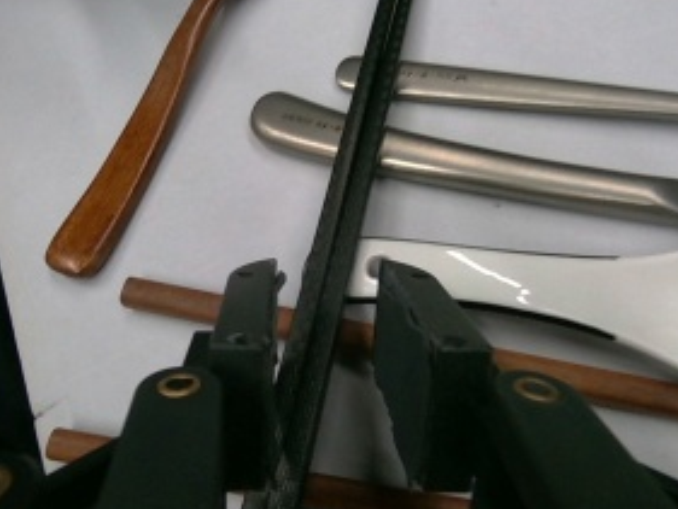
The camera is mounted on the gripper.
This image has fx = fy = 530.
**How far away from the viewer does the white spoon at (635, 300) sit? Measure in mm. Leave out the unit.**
114

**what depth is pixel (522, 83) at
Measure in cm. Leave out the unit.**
15.0

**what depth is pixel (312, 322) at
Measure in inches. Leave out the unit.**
4.6

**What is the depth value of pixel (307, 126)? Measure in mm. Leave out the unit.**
149

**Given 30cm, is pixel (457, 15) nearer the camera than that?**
yes

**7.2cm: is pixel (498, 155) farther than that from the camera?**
yes

